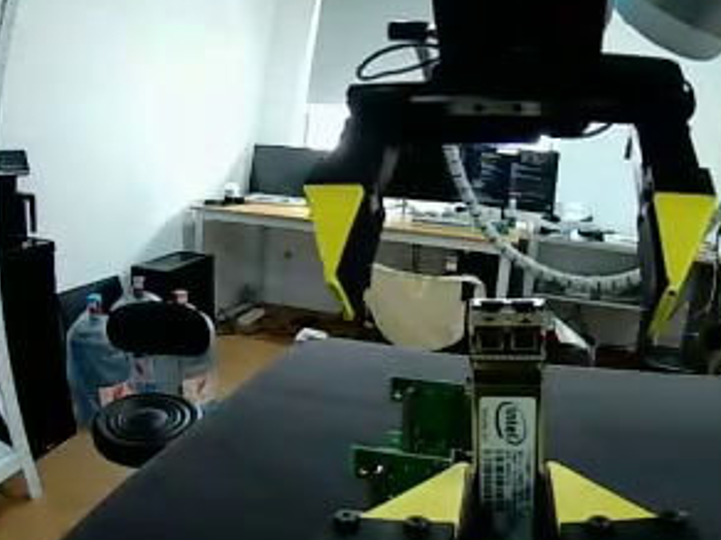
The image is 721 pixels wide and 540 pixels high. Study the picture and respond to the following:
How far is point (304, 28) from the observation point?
323.8 centimetres

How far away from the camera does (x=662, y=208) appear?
13.3 cm

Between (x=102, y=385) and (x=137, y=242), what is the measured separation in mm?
933

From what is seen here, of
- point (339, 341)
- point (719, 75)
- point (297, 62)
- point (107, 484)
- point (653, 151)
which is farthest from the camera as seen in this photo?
point (297, 62)

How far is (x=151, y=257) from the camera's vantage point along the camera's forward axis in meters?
2.649

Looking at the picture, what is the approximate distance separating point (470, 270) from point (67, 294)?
1.922 m

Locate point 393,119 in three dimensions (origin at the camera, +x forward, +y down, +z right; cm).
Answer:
(20.4, -6.0, 1.2)

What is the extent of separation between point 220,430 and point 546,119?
43.0cm

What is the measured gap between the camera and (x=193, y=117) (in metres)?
2.782

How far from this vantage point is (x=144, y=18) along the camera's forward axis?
87.38 inches

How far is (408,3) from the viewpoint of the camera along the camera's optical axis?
117.58 inches

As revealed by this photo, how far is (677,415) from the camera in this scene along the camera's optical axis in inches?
20.21

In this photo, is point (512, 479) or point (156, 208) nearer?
point (512, 479)

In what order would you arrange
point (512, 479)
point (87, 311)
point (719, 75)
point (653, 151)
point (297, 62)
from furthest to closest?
point (297, 62)
point (719, 75)
point (87, 311)
point (653, 151)
point (512, 479)

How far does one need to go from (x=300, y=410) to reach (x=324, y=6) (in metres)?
3.251

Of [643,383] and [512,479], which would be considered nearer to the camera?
[512,479]

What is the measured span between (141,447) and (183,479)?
825mm

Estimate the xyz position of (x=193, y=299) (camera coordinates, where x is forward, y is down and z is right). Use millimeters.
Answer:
(2555, 144, -858)

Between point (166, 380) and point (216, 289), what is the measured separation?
52.55 inches

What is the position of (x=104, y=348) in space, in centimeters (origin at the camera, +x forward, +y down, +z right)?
(178.5, 28.3, -98.6)

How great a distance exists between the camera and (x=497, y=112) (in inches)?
7.51

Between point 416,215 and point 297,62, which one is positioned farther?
point 297,62

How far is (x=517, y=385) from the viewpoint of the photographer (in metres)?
0.107
